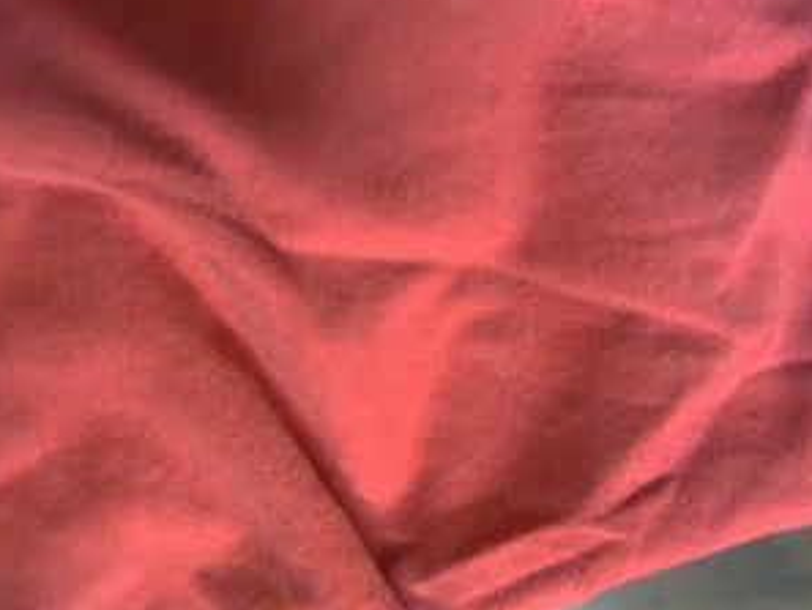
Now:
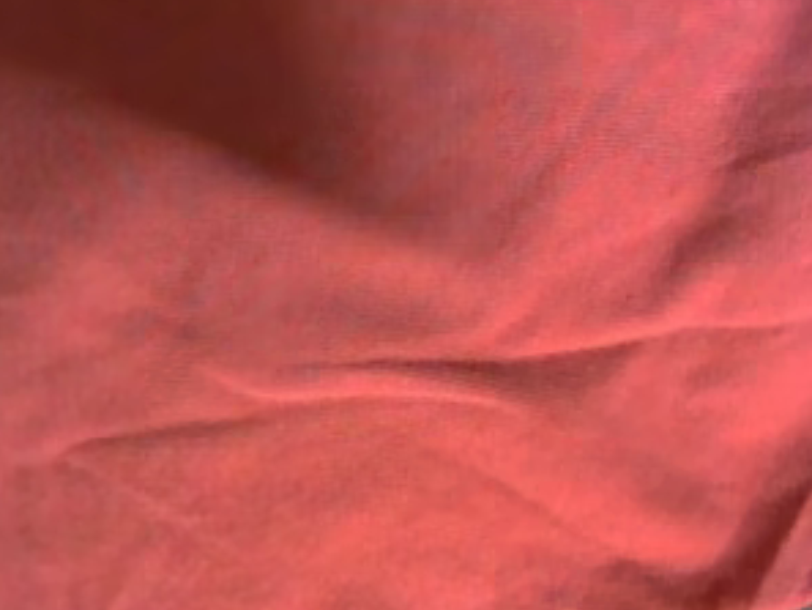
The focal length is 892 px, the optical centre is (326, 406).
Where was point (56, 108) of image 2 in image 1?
out of view
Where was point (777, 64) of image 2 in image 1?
out of view
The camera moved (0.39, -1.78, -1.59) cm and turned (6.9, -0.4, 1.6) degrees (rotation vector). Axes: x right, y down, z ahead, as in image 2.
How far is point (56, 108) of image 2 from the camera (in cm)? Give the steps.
Same point in image 1: out of view, so can't triangulate
Depth ≈ 13.5 cm
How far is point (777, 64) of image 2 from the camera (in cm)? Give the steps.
Same point in image 1: out of view, so can't triangulate
Depth ≈ 15.7 cm
